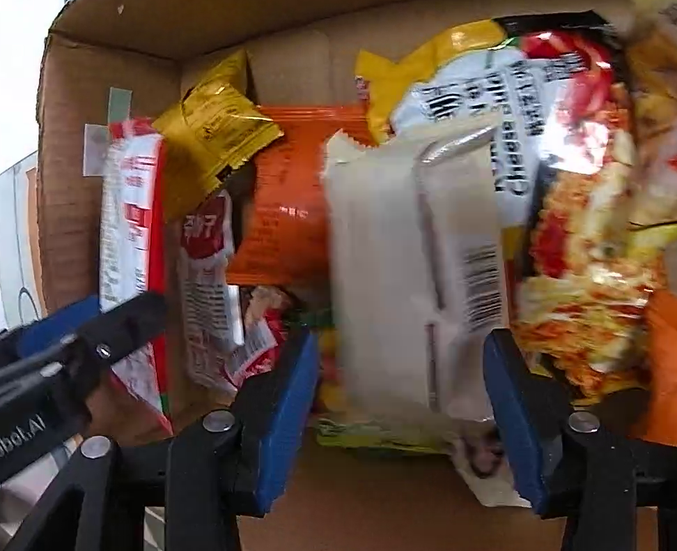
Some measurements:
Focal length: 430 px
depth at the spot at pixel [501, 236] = 13.9 cm
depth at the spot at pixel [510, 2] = 15.5 cm
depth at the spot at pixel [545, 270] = 13.7 cm
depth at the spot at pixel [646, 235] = 12.0 cm
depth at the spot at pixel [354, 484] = 20.8 cm
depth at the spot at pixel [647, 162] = 11.5 cm
